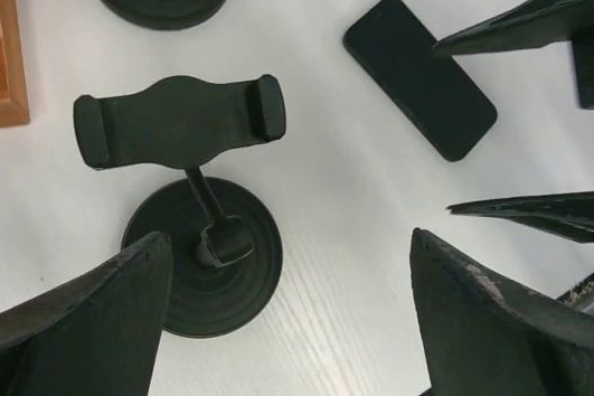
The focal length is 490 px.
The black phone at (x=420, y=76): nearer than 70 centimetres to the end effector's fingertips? yes
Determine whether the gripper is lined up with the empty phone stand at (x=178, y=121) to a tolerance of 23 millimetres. no
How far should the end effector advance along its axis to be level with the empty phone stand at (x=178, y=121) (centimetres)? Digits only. 5.7
